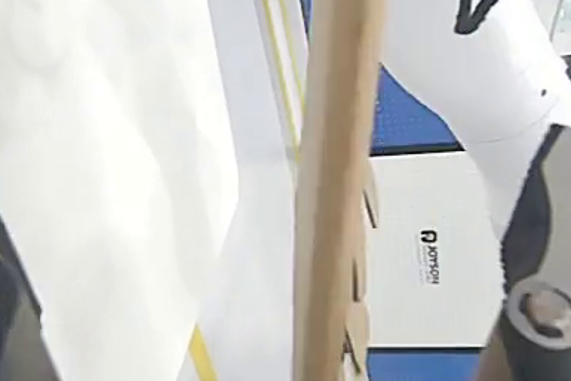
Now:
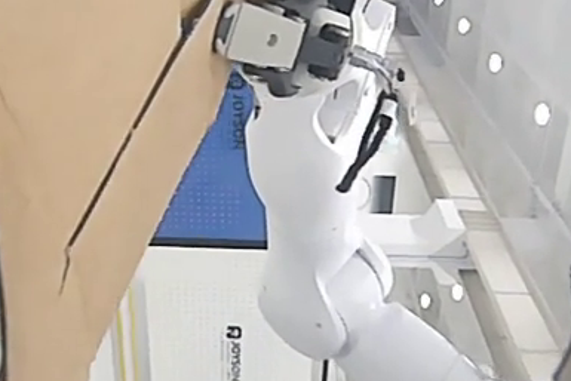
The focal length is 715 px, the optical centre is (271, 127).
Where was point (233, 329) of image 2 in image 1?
[428, 233]
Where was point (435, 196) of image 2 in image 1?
out of view
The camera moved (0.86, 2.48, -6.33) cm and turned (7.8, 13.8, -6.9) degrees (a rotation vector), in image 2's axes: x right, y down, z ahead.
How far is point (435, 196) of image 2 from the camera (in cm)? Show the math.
Same point in image 1: out of view, so can't triangulate
Depth by eye: about 667.7 cm
